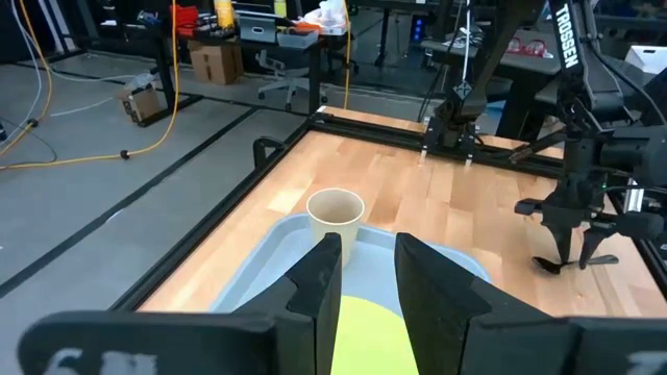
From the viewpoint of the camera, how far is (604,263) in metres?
0.540

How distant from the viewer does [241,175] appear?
199.9 centimetres

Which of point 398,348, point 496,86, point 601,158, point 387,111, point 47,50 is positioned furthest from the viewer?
point 47,50

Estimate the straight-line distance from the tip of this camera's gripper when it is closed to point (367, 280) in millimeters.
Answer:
415

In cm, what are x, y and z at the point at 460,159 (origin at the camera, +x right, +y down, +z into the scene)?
(28.8, -7.1, 78.5)

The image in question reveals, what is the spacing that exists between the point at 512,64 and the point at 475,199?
0.560 meters

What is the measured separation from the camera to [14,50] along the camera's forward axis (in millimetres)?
3160

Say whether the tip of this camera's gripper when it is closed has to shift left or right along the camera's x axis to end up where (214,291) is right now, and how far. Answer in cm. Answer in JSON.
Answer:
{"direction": "left", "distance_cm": 18.4}

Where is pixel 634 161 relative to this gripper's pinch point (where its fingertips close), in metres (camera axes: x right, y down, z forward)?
(0.370, -0.055, 0.316)

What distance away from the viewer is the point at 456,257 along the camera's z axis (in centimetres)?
52.5

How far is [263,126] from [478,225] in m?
2.130

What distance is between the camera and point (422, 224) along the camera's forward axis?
609mm

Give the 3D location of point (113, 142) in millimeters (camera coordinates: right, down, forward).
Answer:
(-1513, -324, 2258)

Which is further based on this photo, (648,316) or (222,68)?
(222,68)

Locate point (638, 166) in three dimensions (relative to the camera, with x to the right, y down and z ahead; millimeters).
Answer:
(382, -30, 422)

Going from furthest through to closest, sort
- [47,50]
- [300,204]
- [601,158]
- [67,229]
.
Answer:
[47,50] > [67,229] > [300,204] > [601,158]

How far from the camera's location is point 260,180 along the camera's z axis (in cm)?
68.7

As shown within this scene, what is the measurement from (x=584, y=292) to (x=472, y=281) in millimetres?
568

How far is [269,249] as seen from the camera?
1.730ft

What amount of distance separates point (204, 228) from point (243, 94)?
2642 millimetres

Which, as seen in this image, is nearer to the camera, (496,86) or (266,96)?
(496,86)

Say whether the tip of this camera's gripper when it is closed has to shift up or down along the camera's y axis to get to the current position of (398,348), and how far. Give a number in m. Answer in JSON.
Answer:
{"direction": "down", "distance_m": 0.175}

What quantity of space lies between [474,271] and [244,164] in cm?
179.2

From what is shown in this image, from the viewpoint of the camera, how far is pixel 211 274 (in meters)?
0.497

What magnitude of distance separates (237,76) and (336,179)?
285.7 cm

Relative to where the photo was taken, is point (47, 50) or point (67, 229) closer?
point (67, 229)

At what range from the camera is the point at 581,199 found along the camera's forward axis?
46.7 cm
